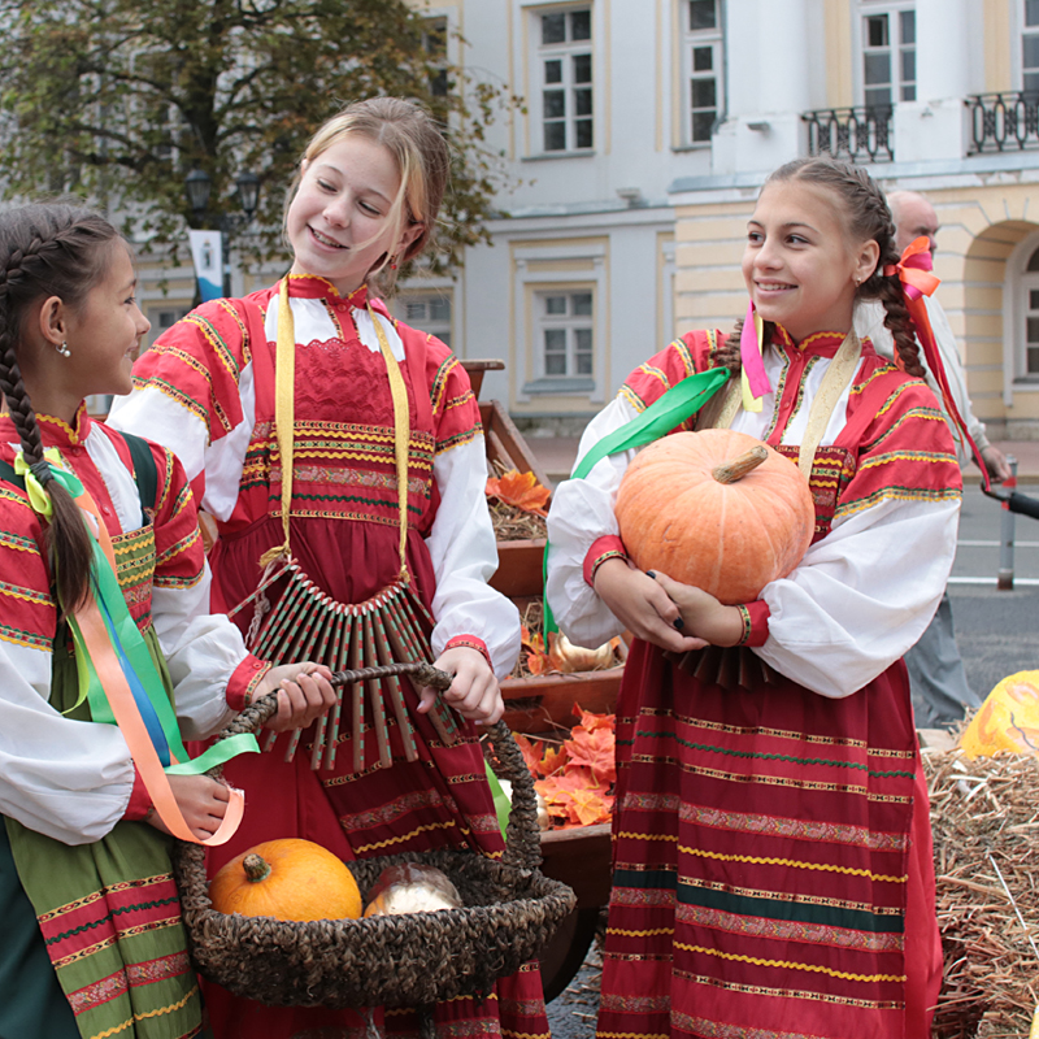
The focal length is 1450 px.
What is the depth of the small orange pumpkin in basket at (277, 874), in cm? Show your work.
Edges: (209, 887), (358, 887)
Physical size ≈ 21.0 cm
Size in the image = 358 − 209 = 149 px
Depth = focal length × physical size / size in the image = 1450 × 21.0 / 149 = 204.4 cm
